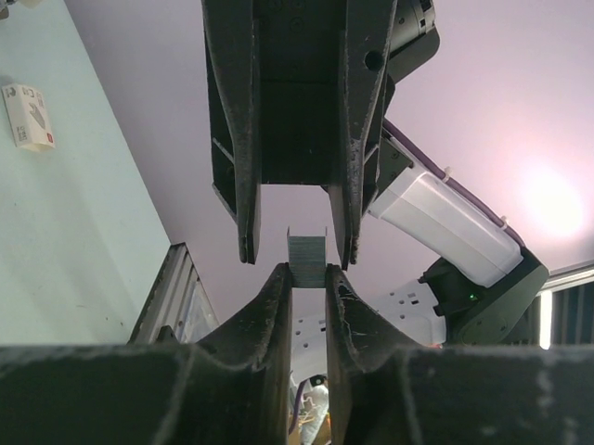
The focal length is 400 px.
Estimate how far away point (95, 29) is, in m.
0.563
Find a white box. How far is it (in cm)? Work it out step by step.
Location: (25, 104)
Edge pixels: (20, 84), (37, 151)
Apparent size = √((37 - 20)² + (151 - 84)²) = 69 px
Real size ≈ 5.8 cm
Distance = focal length · real size / apparent size = 400 · 5.8 / 69 = 33.6 cm
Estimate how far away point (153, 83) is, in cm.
60.6
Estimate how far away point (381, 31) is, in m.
0.157
